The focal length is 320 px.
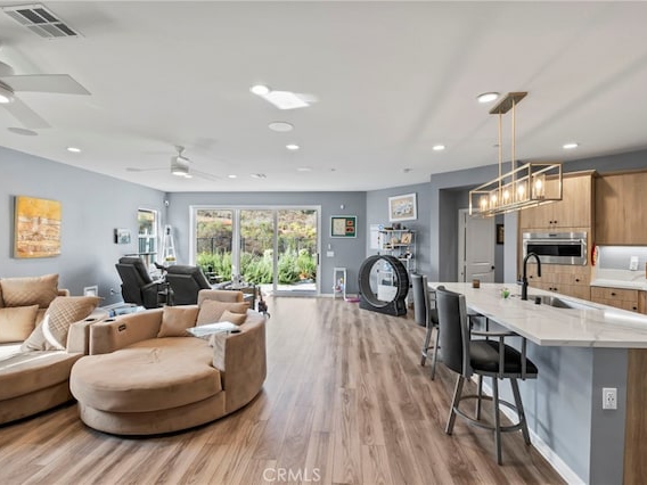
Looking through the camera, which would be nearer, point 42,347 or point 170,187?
point 42,347

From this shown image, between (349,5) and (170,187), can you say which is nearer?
(349,5)

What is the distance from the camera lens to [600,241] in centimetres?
437

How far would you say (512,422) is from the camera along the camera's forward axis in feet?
8.27

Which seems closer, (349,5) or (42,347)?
(349,5)

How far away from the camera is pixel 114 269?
6485 mm

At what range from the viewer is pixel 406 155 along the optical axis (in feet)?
15.2

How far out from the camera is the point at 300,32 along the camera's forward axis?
6.17ft

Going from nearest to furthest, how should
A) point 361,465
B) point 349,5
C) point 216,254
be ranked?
1. point 349,5
2. point 361,465
3. point 216,254

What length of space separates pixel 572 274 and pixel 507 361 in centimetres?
326

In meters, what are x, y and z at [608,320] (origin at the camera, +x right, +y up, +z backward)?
(1.91, -0.52, -2.16)

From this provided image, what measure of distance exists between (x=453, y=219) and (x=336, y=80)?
4545mm

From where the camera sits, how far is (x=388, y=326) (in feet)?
17.5

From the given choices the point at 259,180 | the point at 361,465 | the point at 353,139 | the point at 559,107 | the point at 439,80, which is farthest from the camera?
the point at 259,180

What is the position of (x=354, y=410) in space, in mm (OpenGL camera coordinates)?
(260, -1398, -2681)

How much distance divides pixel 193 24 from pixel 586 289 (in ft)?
17.4

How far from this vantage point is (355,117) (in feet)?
10.5

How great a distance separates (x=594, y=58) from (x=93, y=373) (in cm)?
410

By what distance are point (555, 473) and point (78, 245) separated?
22.8ft

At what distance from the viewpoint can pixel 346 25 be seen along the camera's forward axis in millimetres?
1821

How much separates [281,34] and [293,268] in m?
6.60

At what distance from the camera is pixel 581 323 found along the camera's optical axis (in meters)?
2.06

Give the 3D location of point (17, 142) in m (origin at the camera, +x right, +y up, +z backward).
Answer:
(-3.99, 1.30, -4.18)
